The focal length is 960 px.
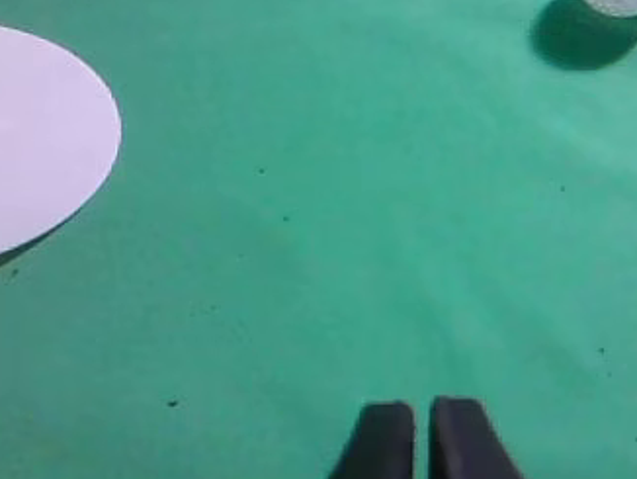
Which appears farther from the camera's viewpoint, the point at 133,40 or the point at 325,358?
the point at 133,40

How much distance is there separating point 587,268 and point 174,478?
13.1 centimetres

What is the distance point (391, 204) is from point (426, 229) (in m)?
0.016

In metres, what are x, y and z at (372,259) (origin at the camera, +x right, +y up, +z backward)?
(0.016, -0.006, -0.290)

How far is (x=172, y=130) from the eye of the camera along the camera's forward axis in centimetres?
33.4

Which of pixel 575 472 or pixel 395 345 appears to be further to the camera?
pixel 395 345

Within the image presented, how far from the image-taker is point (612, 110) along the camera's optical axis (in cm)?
32.9

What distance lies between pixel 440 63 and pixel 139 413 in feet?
0.561

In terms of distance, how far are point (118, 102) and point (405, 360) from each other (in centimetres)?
14.8

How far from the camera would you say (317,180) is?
1.029 ft

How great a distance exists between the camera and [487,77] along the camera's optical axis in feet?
1.132

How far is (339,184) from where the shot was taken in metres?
0.312

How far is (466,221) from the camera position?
298 millimetres

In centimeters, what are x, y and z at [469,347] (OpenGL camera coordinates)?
(4.2, -3.0, -26.6)

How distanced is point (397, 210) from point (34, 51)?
0.489ft

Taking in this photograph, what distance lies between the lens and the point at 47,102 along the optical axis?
33.9 centimetres

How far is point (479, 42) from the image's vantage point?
36.0 cm

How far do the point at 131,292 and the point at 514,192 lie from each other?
0.122 meters

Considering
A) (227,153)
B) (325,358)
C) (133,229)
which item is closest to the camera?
(325,358)

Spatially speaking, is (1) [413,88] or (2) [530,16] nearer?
(1) [413,88]

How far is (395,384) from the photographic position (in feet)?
0.850

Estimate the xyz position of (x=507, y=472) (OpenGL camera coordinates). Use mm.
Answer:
(19, -24, -97)

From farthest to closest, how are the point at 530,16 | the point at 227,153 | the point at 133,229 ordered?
the point at 530,16
the point at 227,153
the point at 133,229
